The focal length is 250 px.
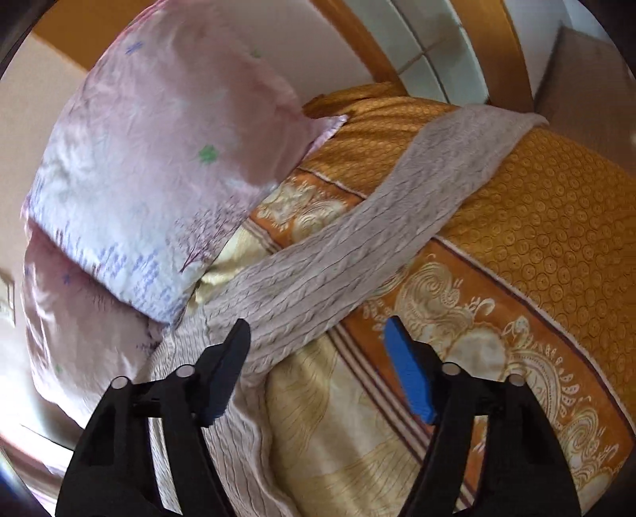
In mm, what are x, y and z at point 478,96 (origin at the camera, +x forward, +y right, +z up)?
(845, 823, 821)

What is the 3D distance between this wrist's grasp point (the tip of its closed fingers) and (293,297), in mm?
83

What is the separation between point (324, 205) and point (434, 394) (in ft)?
0.692

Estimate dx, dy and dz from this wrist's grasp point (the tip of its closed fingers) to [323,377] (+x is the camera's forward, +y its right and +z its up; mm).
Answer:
(30, 3, -49)

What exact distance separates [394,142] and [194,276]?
0.316 meters

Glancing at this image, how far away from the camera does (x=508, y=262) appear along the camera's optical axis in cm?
11.8

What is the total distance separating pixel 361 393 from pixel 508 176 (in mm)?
189

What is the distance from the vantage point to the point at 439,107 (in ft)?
0.695

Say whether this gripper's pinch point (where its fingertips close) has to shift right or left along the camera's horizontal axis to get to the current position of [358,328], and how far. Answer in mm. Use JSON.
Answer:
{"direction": "right", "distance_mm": 27}

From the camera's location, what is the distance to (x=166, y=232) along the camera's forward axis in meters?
0.263

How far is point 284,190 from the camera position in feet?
0.962

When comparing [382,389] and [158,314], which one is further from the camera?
[158,314]

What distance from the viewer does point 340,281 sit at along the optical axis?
189 mm

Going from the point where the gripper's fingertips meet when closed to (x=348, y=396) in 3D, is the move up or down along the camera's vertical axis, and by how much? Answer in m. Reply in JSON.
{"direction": "down", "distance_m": 0.054}

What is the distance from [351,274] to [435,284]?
0.065 meters

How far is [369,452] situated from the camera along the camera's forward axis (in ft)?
0.366

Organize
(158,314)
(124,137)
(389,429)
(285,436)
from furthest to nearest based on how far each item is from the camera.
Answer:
(158,314), (124,137), (285,436), (389,429)

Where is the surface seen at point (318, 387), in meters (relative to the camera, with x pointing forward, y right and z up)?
(0.158, 0.001, -0.093)

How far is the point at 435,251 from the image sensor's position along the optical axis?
0.154 m

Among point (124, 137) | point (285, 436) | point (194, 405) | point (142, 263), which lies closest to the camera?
point (194, 405)

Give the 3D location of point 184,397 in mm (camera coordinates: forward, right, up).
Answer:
(59, -41, -43)

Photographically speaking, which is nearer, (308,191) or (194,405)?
(194,405)

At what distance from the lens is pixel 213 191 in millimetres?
261

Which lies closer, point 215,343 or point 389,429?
point 389,429

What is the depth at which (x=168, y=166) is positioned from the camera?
0.723 feet

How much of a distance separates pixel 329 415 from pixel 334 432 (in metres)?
0.013

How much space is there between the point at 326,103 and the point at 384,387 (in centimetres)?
38.8
